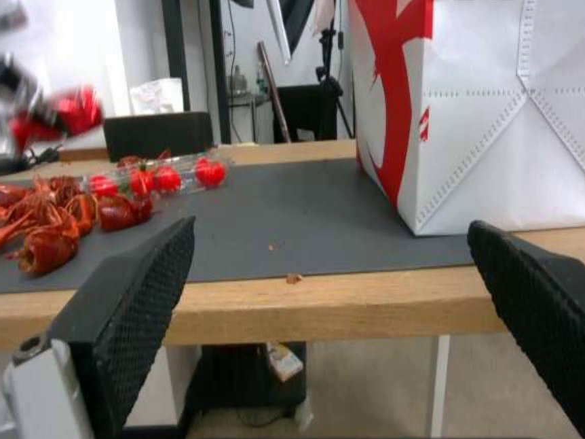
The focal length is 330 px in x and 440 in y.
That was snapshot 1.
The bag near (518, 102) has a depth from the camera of 27.0 cm.
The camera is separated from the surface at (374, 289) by 23.3 cm.
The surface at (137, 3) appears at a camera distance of 91.1 cm.
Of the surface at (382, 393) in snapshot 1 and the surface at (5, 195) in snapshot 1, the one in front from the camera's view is the surface at (5, 195) in snapshot 1.
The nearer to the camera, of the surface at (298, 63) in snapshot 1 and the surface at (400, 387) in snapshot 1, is the surface at (400, 387) in snapshot 1.
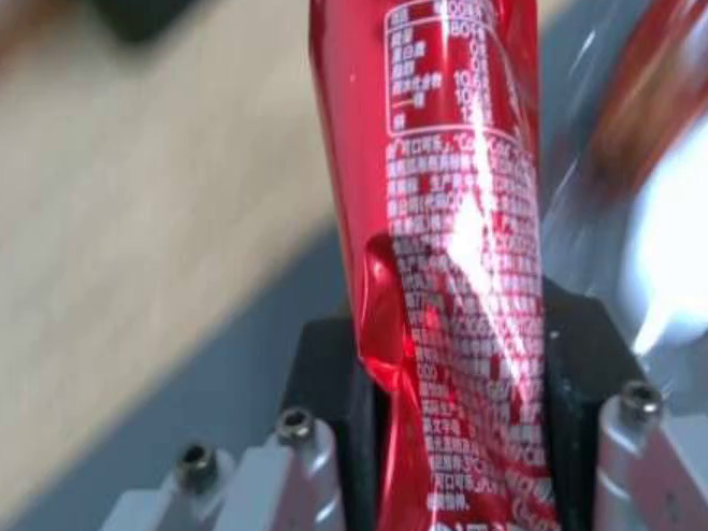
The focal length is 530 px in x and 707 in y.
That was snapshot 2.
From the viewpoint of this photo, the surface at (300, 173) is 25.7 cm away.
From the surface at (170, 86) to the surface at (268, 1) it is 6.5 cm.
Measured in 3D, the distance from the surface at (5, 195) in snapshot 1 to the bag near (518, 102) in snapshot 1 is 60.7 cm.
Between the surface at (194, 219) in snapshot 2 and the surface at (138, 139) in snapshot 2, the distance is 5.9 cm.
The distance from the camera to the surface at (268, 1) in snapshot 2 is 29.9 cm.
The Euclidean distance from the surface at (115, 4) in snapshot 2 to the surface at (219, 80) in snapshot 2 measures 5.5 cm.
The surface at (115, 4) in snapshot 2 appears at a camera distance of 26.8 cm.
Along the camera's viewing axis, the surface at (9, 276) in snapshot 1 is 30.0 cm out.
